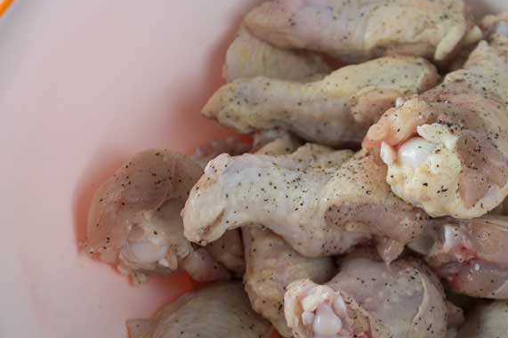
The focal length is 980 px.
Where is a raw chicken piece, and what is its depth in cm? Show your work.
Position in the image: (302, 201)
Edge pixels: (190, 192), (422, 213)
Span in the image = √((422 − 190)² + (213 − 192)²) = 233 px
True span ≈ 8.5 cm
Distance from the camera = focal length × true span ÷ span in the image = 980 × 8.5 ÷ 233 = 35.8 cm
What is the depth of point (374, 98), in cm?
38.5
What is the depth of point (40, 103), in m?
0.349
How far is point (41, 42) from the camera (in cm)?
34.8
